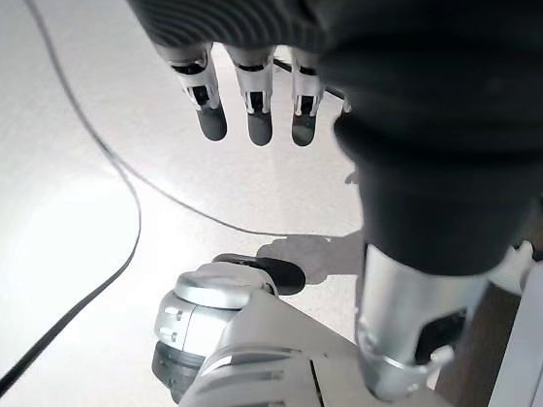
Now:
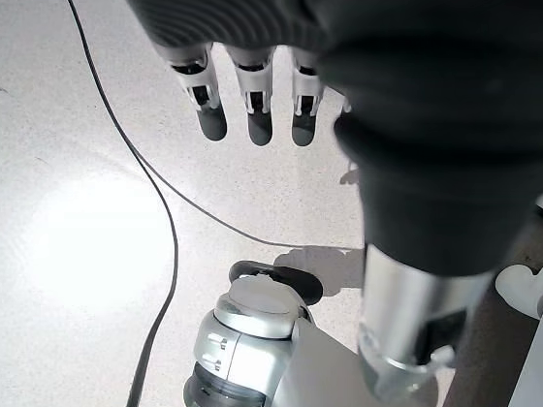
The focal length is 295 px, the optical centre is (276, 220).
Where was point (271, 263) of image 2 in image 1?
[254, 254]
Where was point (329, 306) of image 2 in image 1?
[313, 295]
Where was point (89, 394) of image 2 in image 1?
[75, 398]
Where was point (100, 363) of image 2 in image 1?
[84, 366]
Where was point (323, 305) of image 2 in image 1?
[306, 294]
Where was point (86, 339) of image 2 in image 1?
[69, 342]
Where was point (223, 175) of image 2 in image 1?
[198, 171]
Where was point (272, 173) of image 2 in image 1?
[248, 166]
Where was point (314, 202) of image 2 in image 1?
[292, 191]
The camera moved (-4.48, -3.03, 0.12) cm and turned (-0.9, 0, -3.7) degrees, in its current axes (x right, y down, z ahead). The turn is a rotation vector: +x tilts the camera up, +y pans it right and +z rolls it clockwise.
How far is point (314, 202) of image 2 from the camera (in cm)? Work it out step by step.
Same point in image 1: (292, 191)
Lens distortion: small
Corrected for the turn = (292, 191) rotated by (0.9, 0, 3.7) degrees = (294, 187)
Parallax in x = 294 - 314 = -20 px
Pixels from centre = 294 - 276 = 18 px
Depth = (focal length * move right - pixels from centre * move ahead) / parallax = (295 * (-4.48) - 18 * 0.12) / (-20) = (-1321.6 - 2.16) / (-20) = -1323.76 / (-20) = 66.2 cm
